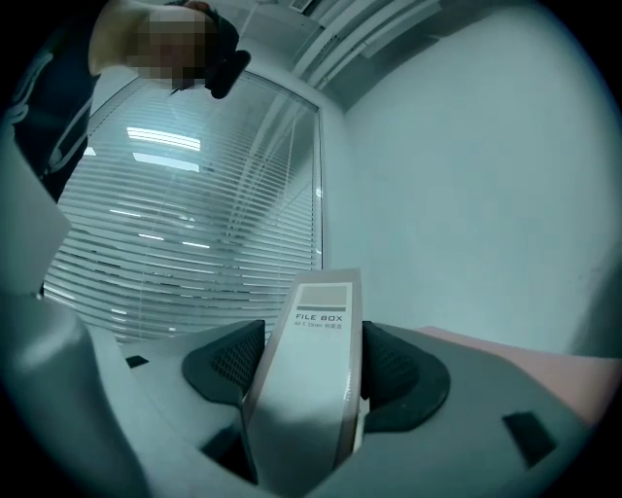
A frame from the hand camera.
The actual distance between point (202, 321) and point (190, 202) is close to 34.0 centimetres.
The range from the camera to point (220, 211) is 40.6 centimetres.
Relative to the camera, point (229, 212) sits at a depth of 42.5 centimetres.
